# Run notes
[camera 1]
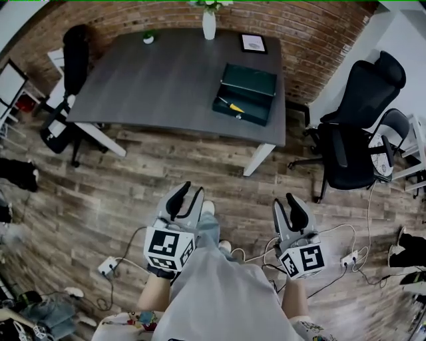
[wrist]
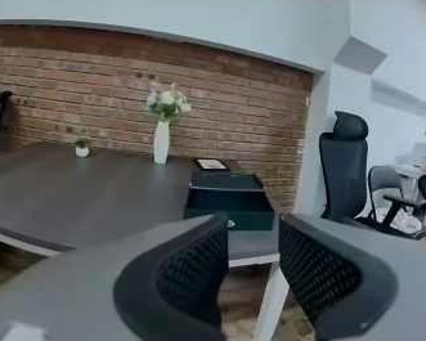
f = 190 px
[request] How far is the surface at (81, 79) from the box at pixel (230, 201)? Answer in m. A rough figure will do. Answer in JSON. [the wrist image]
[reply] {"answer_m": 1.06}
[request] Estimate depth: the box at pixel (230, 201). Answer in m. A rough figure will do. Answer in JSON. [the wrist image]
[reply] {"answer_m": 0.62}
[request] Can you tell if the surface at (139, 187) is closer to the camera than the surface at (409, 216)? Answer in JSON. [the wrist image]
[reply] {"answer": true}
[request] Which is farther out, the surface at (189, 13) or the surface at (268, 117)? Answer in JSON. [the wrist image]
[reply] {"answer": "surface at (268, 117)"}
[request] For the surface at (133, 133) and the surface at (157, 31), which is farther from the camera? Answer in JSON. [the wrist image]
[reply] {"answer": "surface at (133, 133)"}
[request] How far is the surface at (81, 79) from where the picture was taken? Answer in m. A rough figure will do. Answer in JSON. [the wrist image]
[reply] {"answer_m": 0.96}
